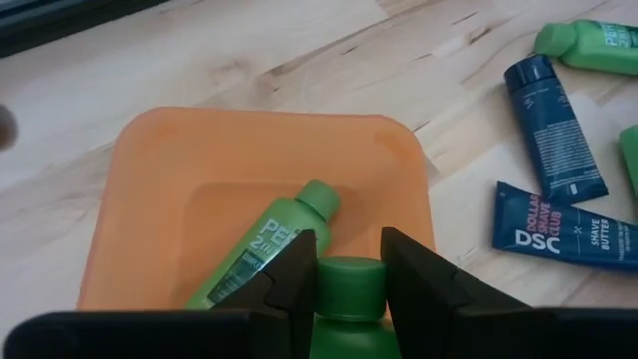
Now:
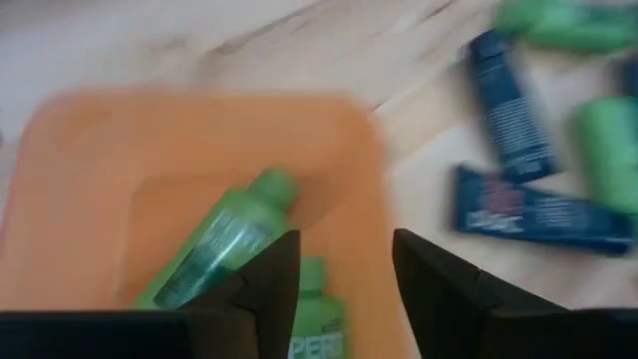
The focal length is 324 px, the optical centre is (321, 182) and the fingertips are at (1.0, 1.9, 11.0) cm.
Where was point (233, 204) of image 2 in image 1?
[280, 213]
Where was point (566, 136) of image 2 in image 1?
[612, 159]
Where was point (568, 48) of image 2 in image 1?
[615, 72]
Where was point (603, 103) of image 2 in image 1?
out of view
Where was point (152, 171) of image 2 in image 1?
[208, 179]
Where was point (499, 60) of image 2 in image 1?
[543, 83]
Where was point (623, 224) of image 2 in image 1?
out of view
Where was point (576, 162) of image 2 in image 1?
[623, 186]
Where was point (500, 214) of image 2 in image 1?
[538, 235]
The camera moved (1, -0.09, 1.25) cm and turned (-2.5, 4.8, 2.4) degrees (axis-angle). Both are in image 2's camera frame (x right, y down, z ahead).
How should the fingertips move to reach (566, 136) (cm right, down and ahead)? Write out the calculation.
In image 1: (612, 159)
Lens distortion: small
Without the rotation = (612, 159) rotated by (2.5, -4.8, -2.4) degrees = (566, 136)
Parallax in x = 566 − 566 = 0 px, too small to triangulate
Depth by eye ≈ 23.3 cm
Right of the camera ≈ 17.9 cm
Down from the camera ≈ -3.4 cm
From the fingertips = (right, down, depth) − fingertips = (17.9, -3.4, 23.3) − (1.0, 1.9, 11.0) = (16.9, -5.3, 12.3) cm
Between the fingers? no
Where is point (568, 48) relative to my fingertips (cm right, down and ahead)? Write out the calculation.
In image 1: (615, 72)
Lens distortion: small
Without the rotation = (615, 72) rotated by (2.5, -4.8, -2.4) degrees = (568, 53)
Parallax in y = 53 − 48 = 5 px, too small to triangulate
Depth by eye ≈ 25.3 cm
Right of the camera ≈ 19.6 cm
Down from the camera ≈ -10.6 cm
From the fingertips = (right, down, depth) − fingertips = (19.6, -10.6, 25.3) − (1.0, 1.9, 11.0) = (18.6, -12.5, 14.3) cm
Between the fingers? no
